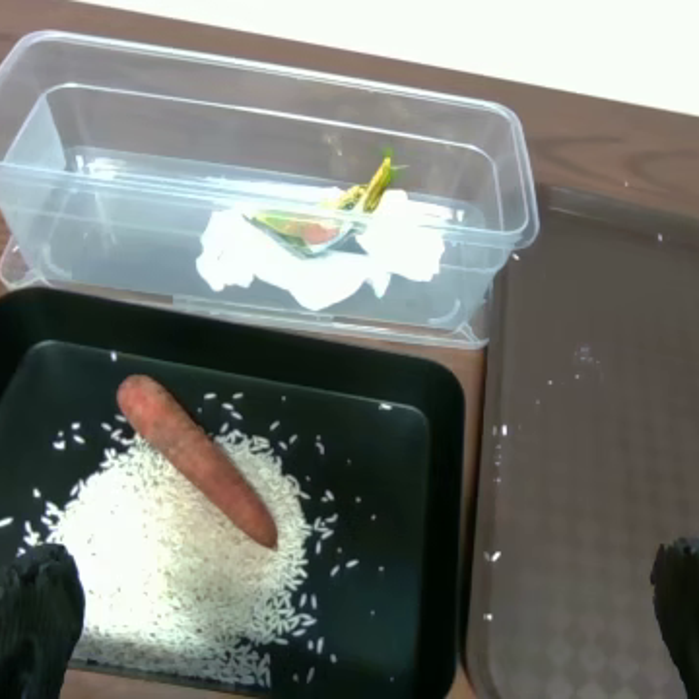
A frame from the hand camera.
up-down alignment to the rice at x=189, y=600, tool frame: Down 17.6 cm.
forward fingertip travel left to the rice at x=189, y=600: 15.4 cm.
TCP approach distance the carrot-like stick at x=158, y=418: 21.4 cm.
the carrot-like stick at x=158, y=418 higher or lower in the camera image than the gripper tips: Higher.
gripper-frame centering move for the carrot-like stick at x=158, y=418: Left 10.9 cm, down 10.8 cm.
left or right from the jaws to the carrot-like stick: Left.
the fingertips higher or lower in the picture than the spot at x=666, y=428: Lower.
